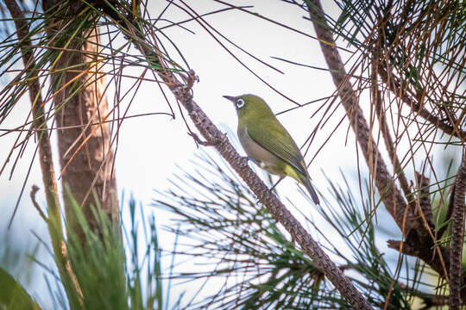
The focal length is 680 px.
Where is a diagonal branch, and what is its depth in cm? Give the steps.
Location: (417, 106)
Edges: (378, 72), (463, 140)
Size in pixels = √((463 − 378)² + (140 − 72)²) = 109 px
Physical size ≈ 9.1 cm
Depth = focal length × physical size / size in pixels = 680 × 9.1 / 109 = 56.8 cm
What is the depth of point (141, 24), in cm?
56.7
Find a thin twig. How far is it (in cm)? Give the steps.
Location: (36, 204)
Edges: (32, 187), (46, 222)
Size in pixels = √((46 − 32)² + (222 − 187)²) = 38 px
Physical size ≈ 2.8 cm
Depth = focal length × physical size / size in pixels = 680 × 2.8 / 38 = 50.1 cm
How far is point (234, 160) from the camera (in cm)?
57.2
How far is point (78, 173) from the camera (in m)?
0.68
